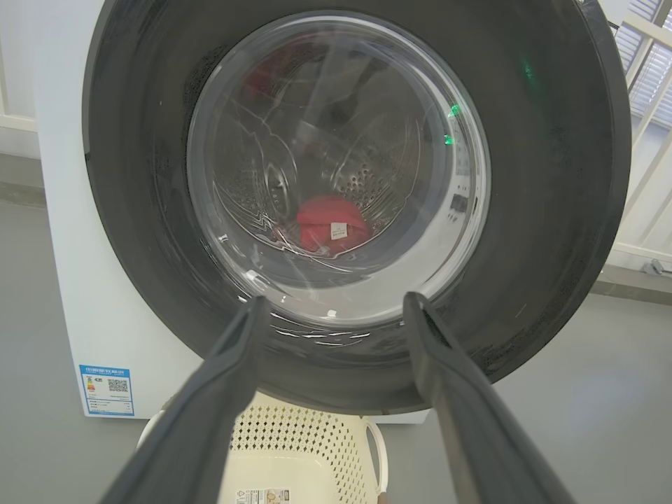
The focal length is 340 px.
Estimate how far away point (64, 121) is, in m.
0.30
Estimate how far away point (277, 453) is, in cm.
52.0
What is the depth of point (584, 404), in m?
0.80
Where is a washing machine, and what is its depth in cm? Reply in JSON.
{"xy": [208, 137], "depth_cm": 34.5}
